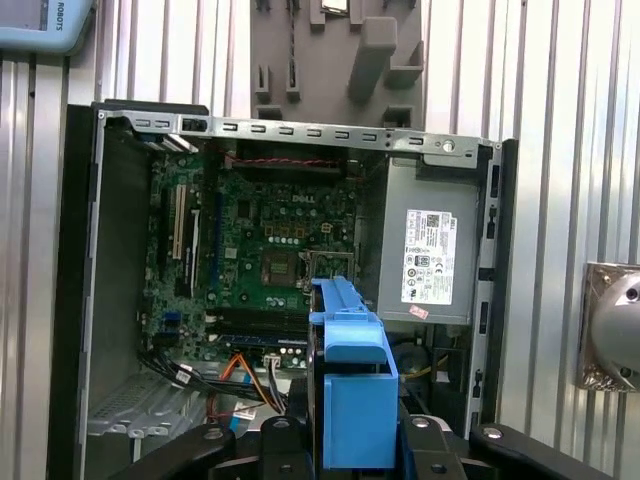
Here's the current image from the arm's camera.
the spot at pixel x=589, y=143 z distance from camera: 0.49 meters
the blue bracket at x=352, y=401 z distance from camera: 0.11 meters
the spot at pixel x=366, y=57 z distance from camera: 0.37 meters
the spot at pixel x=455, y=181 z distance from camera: 0.33 meters
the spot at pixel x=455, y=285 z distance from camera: 0.33 meters
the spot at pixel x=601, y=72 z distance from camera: 0.49 meters
